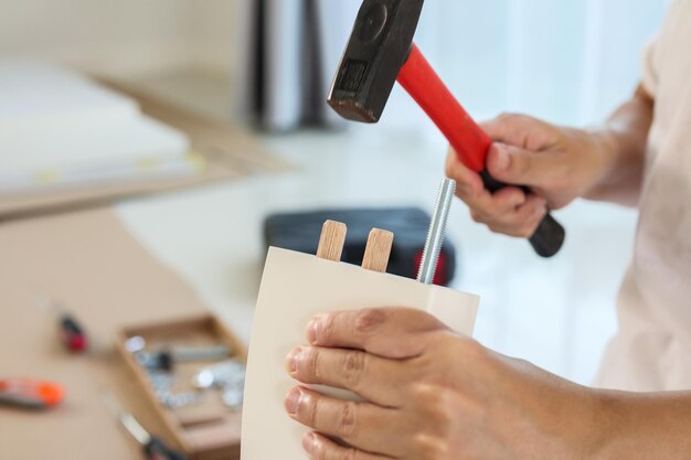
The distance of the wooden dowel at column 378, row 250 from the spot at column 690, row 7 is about 28.7 cm.
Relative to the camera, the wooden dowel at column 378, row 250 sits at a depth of 79.7 cm.
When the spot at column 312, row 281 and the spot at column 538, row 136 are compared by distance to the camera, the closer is the spot at column 312, row 281.
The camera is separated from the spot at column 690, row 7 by 95.6 cm.
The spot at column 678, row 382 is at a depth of 95.4 cm.
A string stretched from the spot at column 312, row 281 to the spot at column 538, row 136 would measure 25.8 cm.
